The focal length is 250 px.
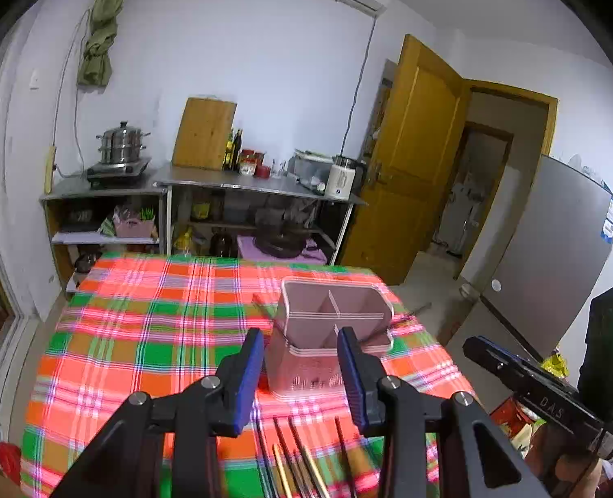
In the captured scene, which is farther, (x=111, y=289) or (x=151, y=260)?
(x=151, y=260)

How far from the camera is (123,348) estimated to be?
276 mm

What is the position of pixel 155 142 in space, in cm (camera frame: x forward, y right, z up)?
(123.7, -91.3, 67.5)

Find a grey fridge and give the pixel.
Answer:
[554, 250]

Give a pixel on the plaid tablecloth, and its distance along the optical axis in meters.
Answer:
[139, 336], 0.307 meters

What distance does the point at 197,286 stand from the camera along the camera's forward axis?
0.470m

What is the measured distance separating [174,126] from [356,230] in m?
1.363

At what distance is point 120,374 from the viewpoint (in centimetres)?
23.9

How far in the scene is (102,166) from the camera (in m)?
0.868

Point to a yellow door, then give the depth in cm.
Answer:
(408, 161), 155.4 cm

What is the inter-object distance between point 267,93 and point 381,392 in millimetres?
1676

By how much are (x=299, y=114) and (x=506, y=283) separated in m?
1.545

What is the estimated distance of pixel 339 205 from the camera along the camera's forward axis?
1665 millimetres

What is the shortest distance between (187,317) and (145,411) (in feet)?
1.196

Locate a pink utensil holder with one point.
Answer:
(326, 339)

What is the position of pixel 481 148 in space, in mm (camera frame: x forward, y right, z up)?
(2638, 2422, 1452)

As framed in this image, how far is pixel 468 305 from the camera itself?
2237 millimetres

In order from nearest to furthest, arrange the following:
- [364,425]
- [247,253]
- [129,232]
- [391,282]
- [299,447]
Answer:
[364,425] < [299,447] < [129,232] < [247,253] < [391,282]

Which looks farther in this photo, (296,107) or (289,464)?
(296,107)

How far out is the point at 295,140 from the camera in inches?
62.17

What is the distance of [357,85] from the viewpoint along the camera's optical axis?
1510mm
